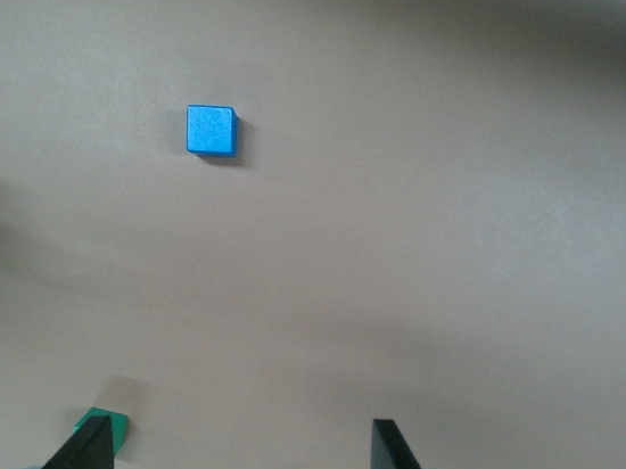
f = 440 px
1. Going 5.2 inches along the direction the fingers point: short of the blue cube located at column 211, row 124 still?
yes
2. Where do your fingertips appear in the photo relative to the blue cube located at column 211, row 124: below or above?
below
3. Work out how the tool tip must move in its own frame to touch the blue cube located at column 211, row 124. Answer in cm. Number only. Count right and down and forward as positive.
(-5.5, -17.7, 32.7)
